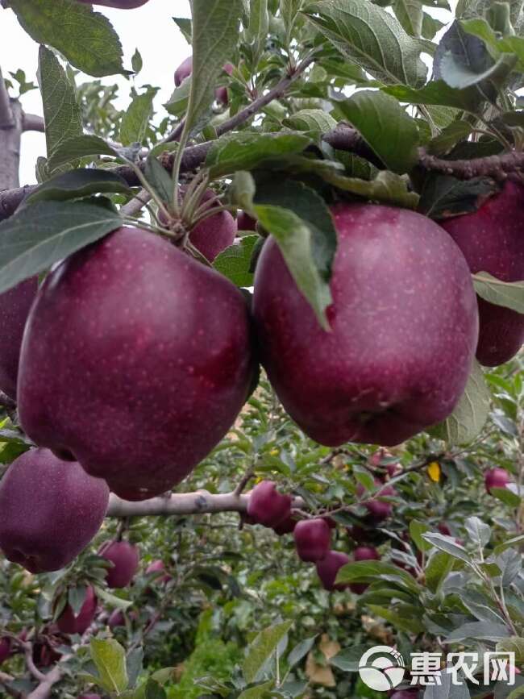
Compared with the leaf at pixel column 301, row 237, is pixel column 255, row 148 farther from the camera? yes
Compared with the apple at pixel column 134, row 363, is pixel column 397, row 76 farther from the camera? yes
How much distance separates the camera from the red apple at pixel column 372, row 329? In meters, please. approx. 0.337 meters
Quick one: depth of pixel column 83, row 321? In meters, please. approx. 0.337 meters
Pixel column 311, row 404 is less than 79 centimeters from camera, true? yes
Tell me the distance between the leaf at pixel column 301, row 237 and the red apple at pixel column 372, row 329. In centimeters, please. approx. 5.7 centimeters
